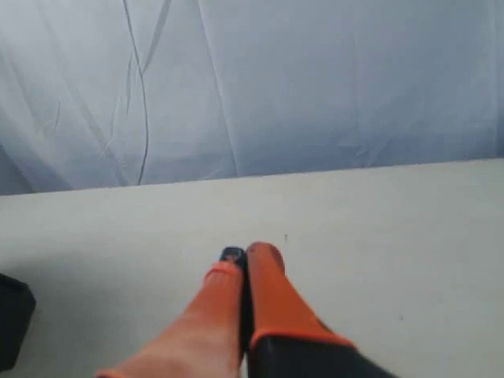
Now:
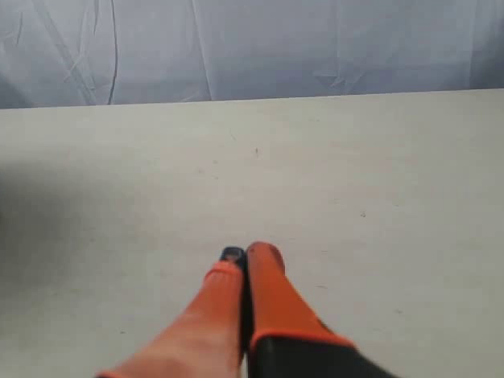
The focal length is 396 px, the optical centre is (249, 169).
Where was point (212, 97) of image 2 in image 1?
[238, 172]
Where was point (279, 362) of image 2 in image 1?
on the gripper
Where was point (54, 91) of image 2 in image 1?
[88, 169]
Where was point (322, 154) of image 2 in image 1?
[353, 236]
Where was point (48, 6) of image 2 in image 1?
[84, 94]
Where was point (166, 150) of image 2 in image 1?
[197, 235]
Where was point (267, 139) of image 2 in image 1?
[296, 220]
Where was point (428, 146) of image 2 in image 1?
[462, 226]
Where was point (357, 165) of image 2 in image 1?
[390, 249]
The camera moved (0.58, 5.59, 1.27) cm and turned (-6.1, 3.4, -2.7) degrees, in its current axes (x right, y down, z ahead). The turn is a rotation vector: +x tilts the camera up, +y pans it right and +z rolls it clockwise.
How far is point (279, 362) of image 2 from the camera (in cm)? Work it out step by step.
Match in image 1: it moves with the camera, so can't triangulate
Depth ≈ 6.3 cm
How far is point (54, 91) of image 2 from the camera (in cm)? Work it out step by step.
Match in image 1: (88, 169)
Lens distortion: small
Corrected for the turn = (88, 169) rotated by (6.1, -3.4, 2.7) degrees = (60, 118)
Shift in y = 118 − 91 = 27 px
Pixels from centre = 118 − 169 = -51 px
Depth = (focal length × move down − pixels from centre × move ahead) ÷ shift = (396 × 5.59 − (-51) × 1.27) ÷ 27 = (2213.64 − (-64.77)) ÷ 27 = 2278.41 ÷ 27 = 84.4 cm
